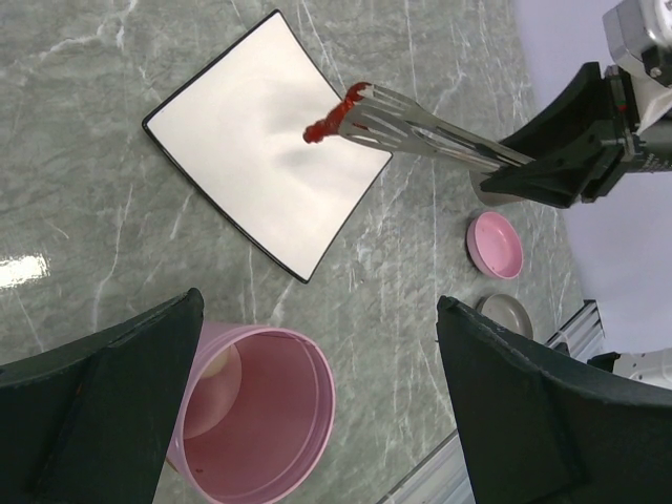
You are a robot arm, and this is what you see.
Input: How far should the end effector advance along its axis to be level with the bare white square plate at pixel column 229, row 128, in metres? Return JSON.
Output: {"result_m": 0.272}
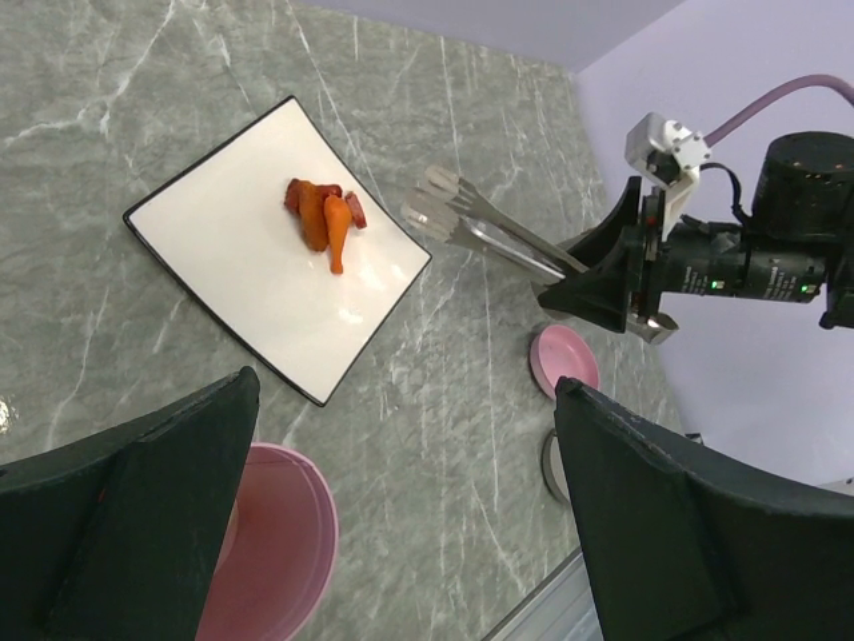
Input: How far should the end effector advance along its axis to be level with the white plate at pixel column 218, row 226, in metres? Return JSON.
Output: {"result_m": 0.255}
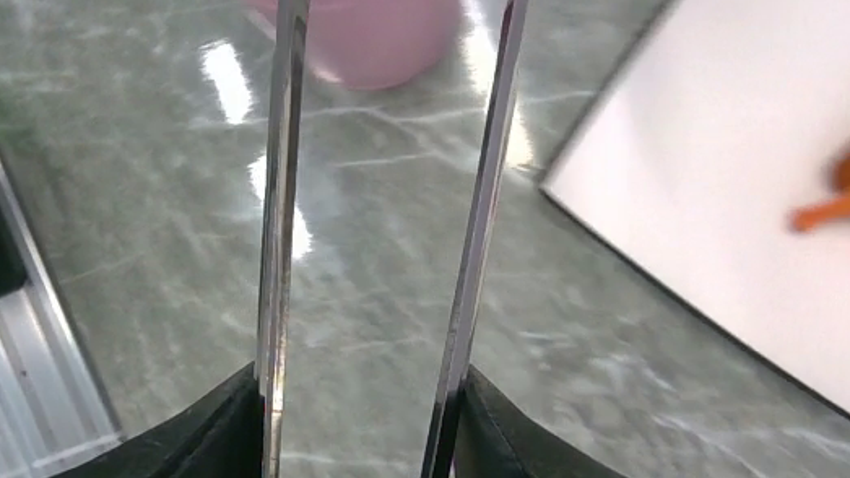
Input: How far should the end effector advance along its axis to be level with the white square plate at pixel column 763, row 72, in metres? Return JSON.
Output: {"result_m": 0.210}
